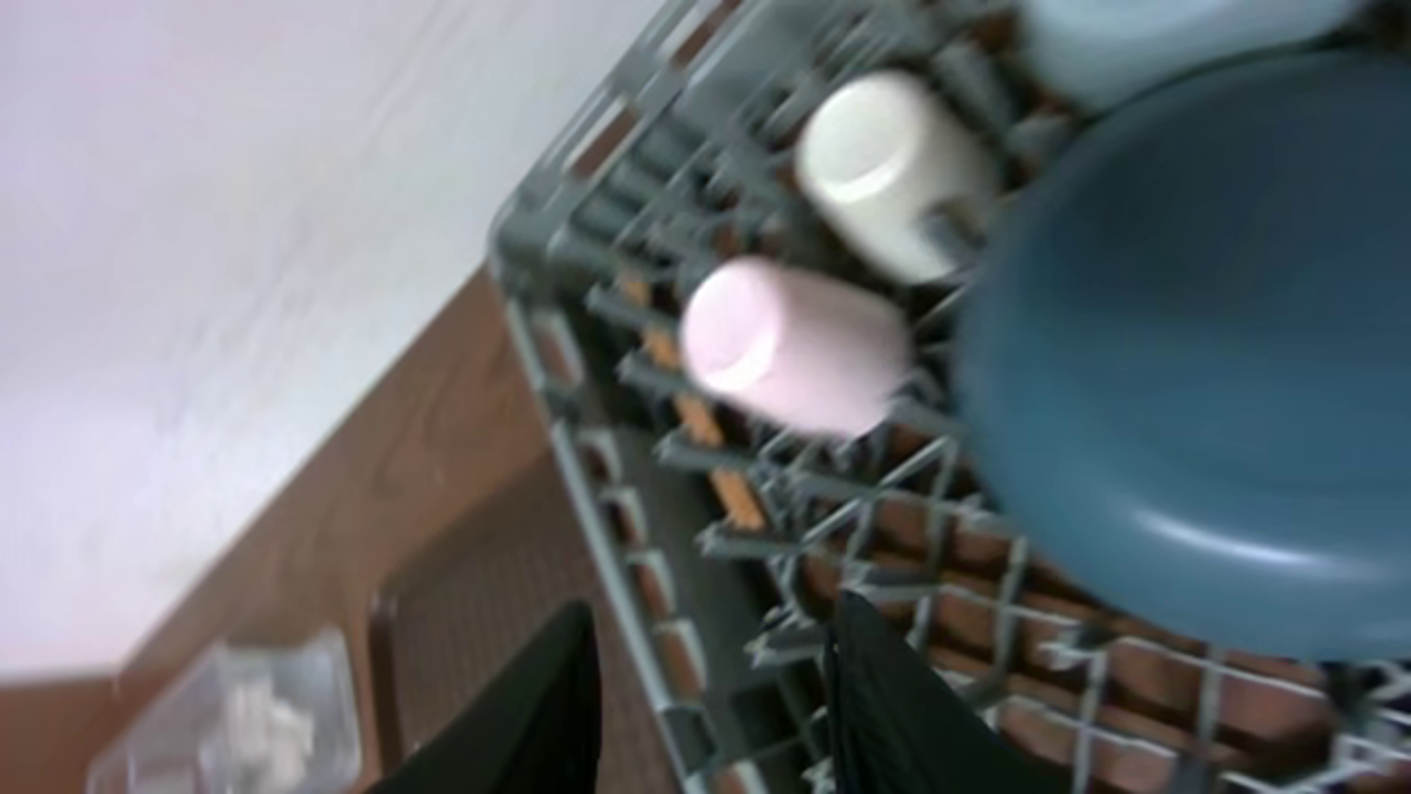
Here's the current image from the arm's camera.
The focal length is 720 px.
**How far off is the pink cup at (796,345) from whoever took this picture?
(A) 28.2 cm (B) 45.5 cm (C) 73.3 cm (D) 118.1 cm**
A

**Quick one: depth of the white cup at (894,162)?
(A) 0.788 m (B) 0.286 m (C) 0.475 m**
B

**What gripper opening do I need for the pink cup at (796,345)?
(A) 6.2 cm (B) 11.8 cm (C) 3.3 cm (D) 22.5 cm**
A

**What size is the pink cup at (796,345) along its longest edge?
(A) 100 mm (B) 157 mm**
A

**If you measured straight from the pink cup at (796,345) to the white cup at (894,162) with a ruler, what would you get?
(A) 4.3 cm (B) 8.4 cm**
B

